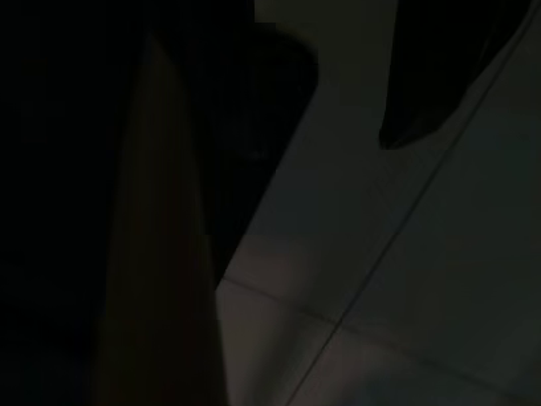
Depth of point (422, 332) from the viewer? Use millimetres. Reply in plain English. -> From where the picture was taken, point (422, 332) is about 826 mm away.
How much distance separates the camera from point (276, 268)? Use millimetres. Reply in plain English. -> Point (276, 268) appears at a camera distance of 778 mm.
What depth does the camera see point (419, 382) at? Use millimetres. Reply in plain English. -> Along the camera's viewing axis, point (419, 382) is 858 mm out.
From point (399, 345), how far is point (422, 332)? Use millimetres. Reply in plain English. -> The distance separating point (399, 345) and point (422, 332) is roughly 41 mm.
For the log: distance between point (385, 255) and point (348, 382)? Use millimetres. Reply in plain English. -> The distance of point (385, 255) from point (348, 382) is about 233 mm.
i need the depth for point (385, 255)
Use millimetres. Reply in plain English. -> The distance between the lens and point (385, 255) is 777 mm.
